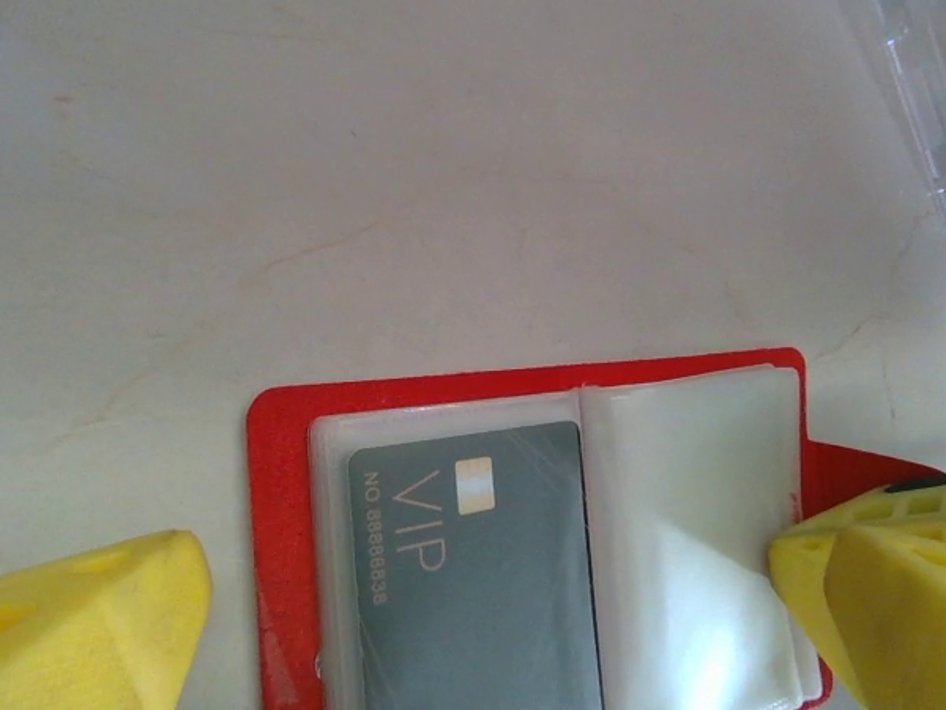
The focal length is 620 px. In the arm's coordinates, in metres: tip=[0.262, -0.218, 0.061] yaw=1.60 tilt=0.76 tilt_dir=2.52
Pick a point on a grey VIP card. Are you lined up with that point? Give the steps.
Grey VIP card: at (470, 543)
Where the gripper would land if it went straight down: (419, 522)
Error right in the picture: about 0.011 m
Error up in the picture: about -0.005 m
Picture right, in the arm's axes = (cos(yaw), sin(yaw)) = (cos(1.60), sin(1.60)) = (-0.029, 1.000)
Picture up, in the arm's axes = (-sin(yaw), cos(yaw)) = (-1.000, -0.029)
Move = error right * picture right + error up * picture up = 0.011 * (-0.029, 1.000) + (-0.005) * (-1.000, -0.029) = (0.005, 0.011) m
Target = tip + move = (0.262, -0.218) + (0.005, 0.011) = (0.267, -0.207) m
Length of the move = sqrt(0.005^2 + 0.011^2) = 0.012 m
Lined up (within 0.02 m)? 0.012 < 0.02, so yes
